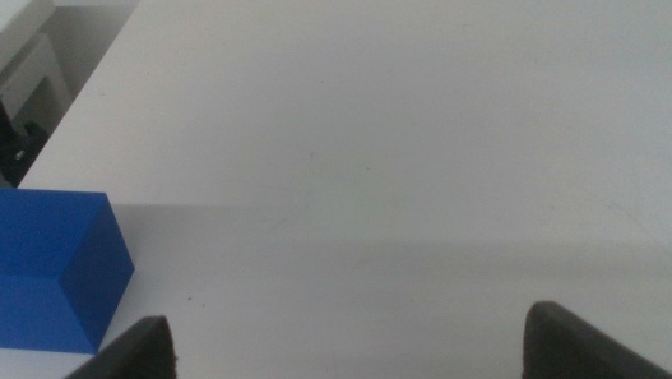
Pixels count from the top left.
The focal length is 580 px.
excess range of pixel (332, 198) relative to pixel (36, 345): 7.6 cm
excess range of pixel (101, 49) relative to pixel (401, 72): 19.9 cm
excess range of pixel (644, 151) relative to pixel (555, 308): 22.4 cm
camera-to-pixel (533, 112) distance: 37.0 cm
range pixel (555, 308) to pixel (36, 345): 21.0 cm
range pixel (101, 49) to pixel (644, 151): 52.6 cm
